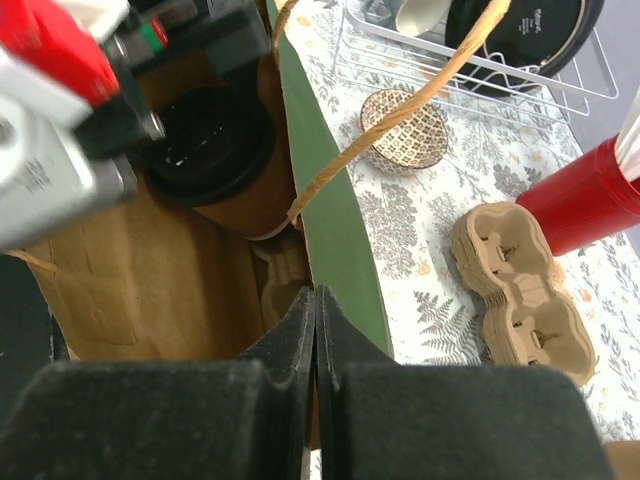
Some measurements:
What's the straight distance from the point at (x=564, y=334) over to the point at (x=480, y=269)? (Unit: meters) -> roughly 0.122 meters
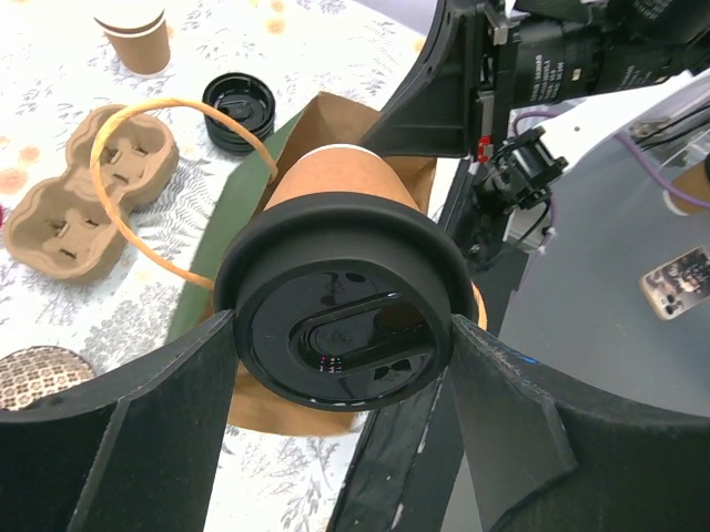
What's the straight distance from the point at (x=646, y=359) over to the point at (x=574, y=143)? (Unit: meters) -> roughly 0.351 meters
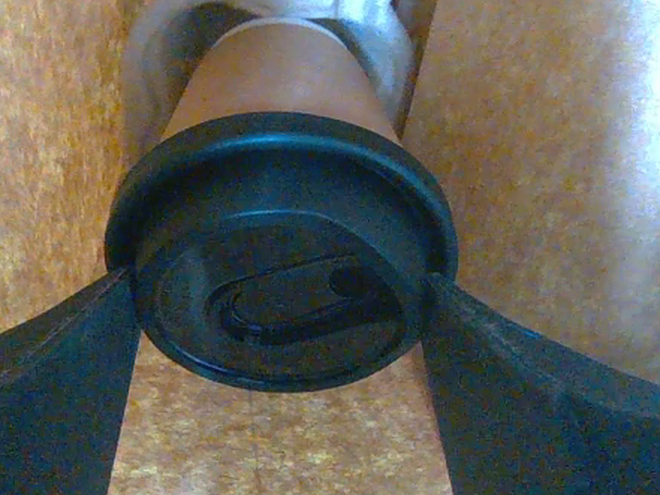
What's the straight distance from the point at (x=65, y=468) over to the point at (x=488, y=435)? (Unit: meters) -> roughly 0.023 meters
